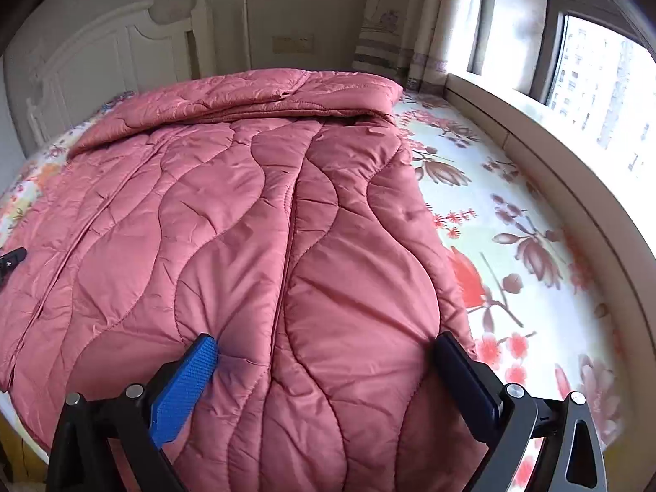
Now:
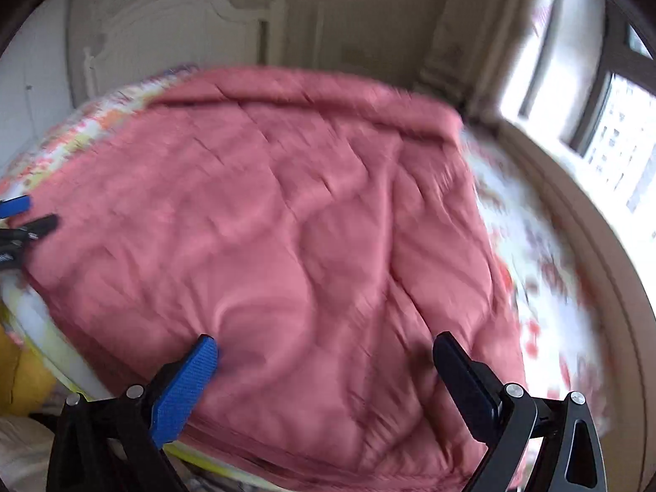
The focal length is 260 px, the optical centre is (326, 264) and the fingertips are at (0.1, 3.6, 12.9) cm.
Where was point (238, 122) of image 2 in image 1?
[141, 155]
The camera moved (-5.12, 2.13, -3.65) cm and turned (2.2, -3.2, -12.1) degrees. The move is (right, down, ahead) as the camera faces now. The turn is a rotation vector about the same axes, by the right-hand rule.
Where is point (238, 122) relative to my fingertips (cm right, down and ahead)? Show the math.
Match in image 1: (141, 155)
Lens distortion: too large to triangulate
Estimated depth ~ 23.4 cm
Right of the camera ~ -9.4 cm
Down from the camera ~ -15.1 cm
Offset = (right, down, depth) - fingertips = (-9.4, -15.1, 23.4) - (0.1, 3.6, 12.9) = (-9.5, -18.7, 10.5) cm
Would the fingertips close on that exact spot? no
